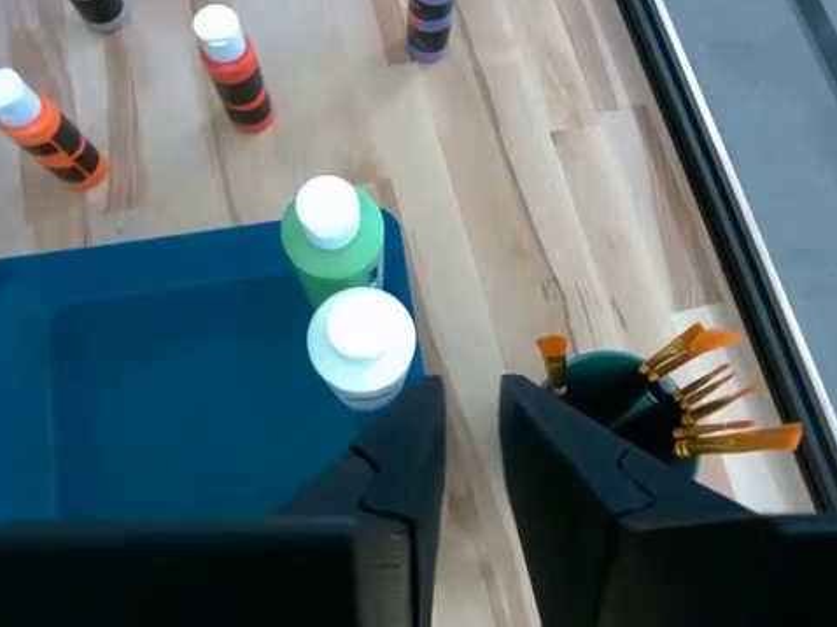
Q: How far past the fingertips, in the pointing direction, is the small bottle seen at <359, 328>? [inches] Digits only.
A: 4.8
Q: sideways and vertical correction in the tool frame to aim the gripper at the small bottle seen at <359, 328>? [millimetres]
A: left by 40; down by 35
